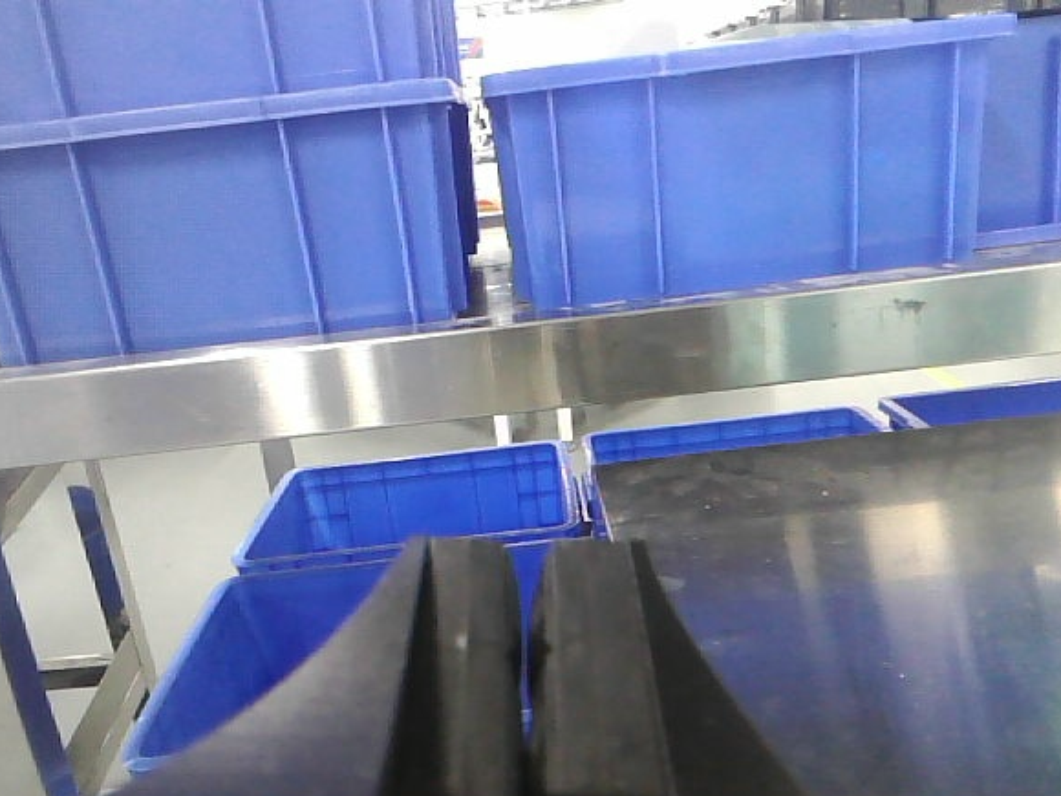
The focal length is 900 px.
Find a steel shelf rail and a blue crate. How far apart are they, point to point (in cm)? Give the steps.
Steel shelf rail: at (1023, 302), depth ≈ 57.7 cm
Blue crate: at (730, 165), depth ≈ 61.7 cm
Difference in the image plane ≈ 20.0 cm
Depth difference = 61.7 - 57.7 = 4.0 cm
Straight-line distance = √(difference in the image plane² + depth difference²) = √(20.0² + 4.0²) = 20.4 cm
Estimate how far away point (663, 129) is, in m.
0.607
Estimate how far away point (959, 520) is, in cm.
48.3
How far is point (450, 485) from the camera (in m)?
1.343
